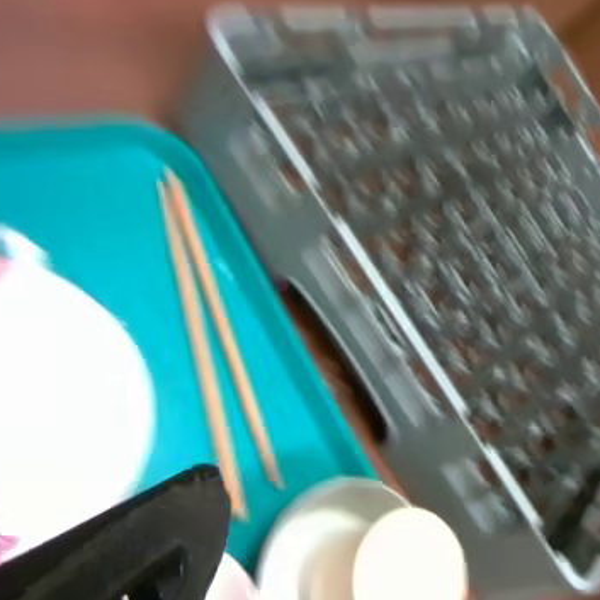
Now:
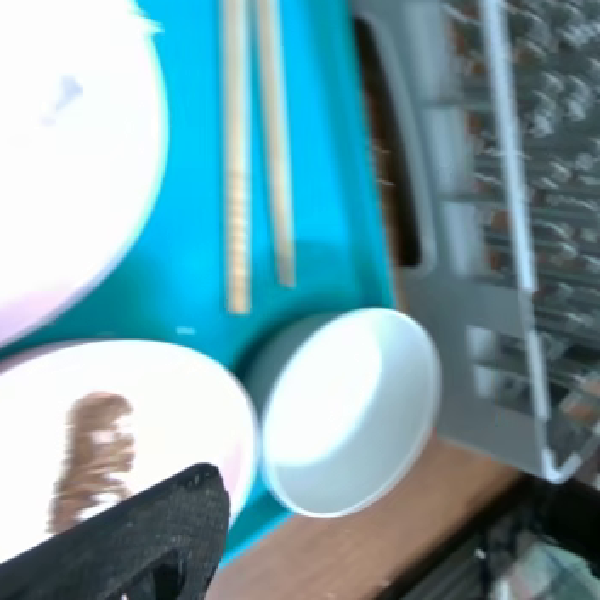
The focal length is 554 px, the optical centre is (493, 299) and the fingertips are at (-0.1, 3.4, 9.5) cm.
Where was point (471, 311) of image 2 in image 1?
[440, 456]
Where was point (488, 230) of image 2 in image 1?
[422, 381]
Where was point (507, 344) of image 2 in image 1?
[479, 472]
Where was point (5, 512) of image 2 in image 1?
out of view
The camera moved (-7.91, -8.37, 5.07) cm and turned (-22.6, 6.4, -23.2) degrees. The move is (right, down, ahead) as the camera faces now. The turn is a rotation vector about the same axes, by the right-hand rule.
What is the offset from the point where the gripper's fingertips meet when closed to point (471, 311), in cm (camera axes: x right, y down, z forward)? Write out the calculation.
Match in image 1: (440, 456)
Lens distortion: small
With the camera's turn undone = (440, 456) rotated by (22.6, -6.4, 23.2) degrees = (366, 194)
Disparity in y = 194 - 311 = -117 px
Pixels from centre = 194 - 299 = -105 px
Depth = (focal length * move down - pixels from centre * move ahead) / disparity = (554 * (-8.37) - (-105) * 5.07) / (-117) = (-4636.98 - (-532.35)) / (-117) = -4104.63 / (-117) = 35.1 cm
Right of the camera = (x - centre x) * depth / focal length = (471 - 493) * 35.1 / 554 = -1.4 cm
Down from the camera = (y - centre y) * depth / focal length = (311 - 299) * 35.1 / 554 = 0.8 cm
Offset = (right, down, depth) - fingertips = (-1.4, 0.8, 35.1) - (-0.1, 3.4, 9.5) = (-1.3, -2.6, 25.6) cm
If I closed now, would that point be between the fingertips? no
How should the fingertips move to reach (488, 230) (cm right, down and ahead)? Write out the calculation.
Match in image 1: (422, 381)
Lens distortion: small
With the camera's turn undone = (422, 381) rotated by (22.6, -6.4, 23.2) degrees = (373, 114)
Disparity in y = 114 - 230 = -116 px
Pixels from centre = 114 - 299 = -185 px
Depth = (focal length * move down - pixels from centre * move ahead) / disparity = (554 * (-8.37) - (-185) * 5.07) / (-116) = (-4636.98 - (-937.95)) / (-116) = -3699.03 / (-116) = 31.9 cm
Right of the camera = (x - centre x) * depth / focal length = (488 - 493) * 31.9 / 554 = -0.3 cm
Down from the camera = (y - centre y) * depth / focal length = (230 - 299) * 31.9 / 554 = -4.0 cm
Offset = (right, down, depth) - fingertips = (-0.3, -4.0, 31.9) - (-0.1, 3.4, 9.5) = (-0.2, -7.4, 22.4) cm
If I closed now, would that point be between the fingertips? no
